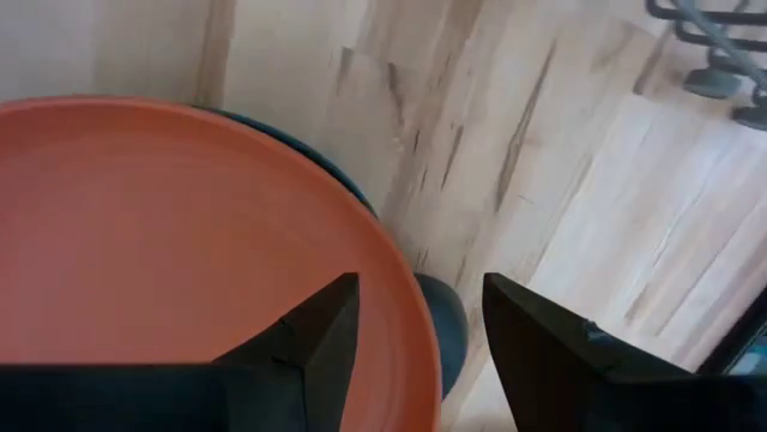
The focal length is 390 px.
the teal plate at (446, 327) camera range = 20.6 cm
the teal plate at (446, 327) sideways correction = right 2.2 cm
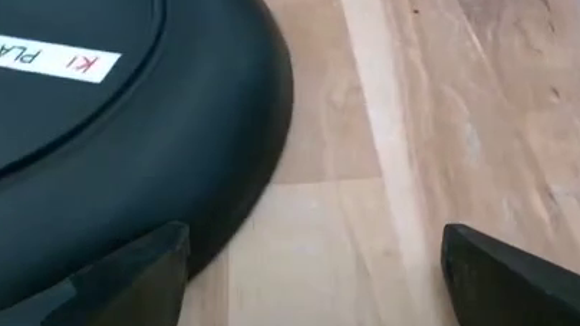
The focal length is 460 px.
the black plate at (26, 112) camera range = 11.4 cm
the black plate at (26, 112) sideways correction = left 7.1 cm
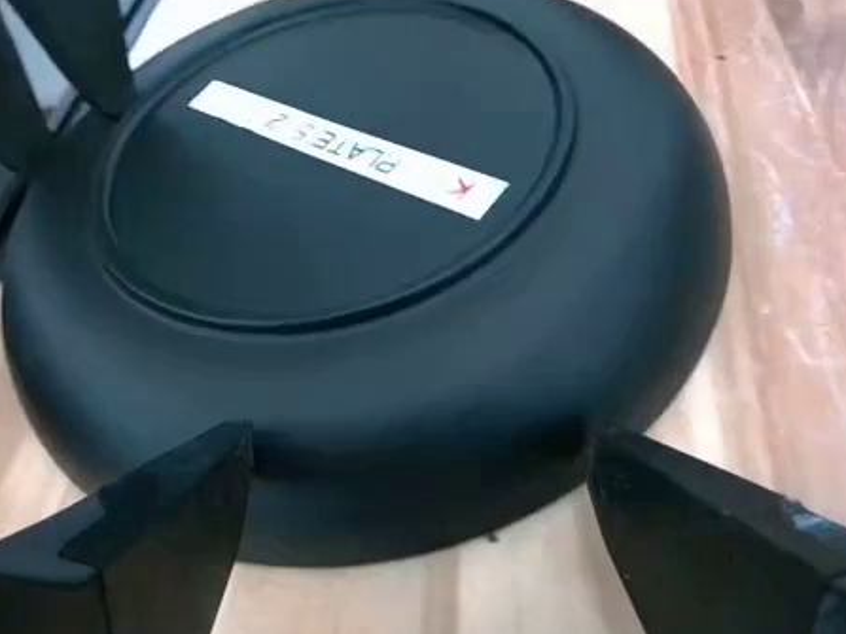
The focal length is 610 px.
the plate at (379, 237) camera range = 12.6 cm
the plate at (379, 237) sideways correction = left 0.7 cm
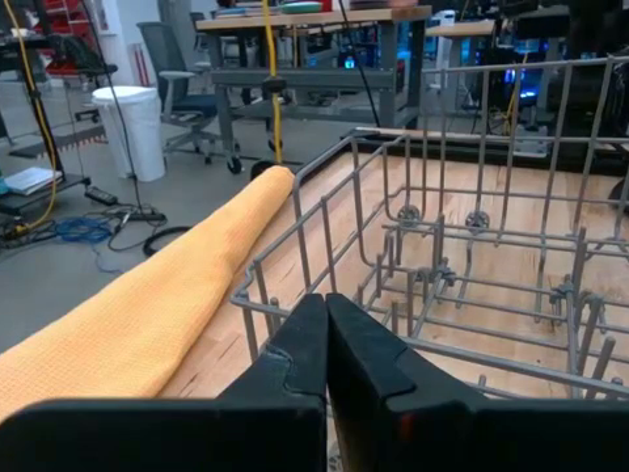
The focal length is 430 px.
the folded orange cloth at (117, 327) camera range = 32.1 cm
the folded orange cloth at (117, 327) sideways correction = left 14.2 cm
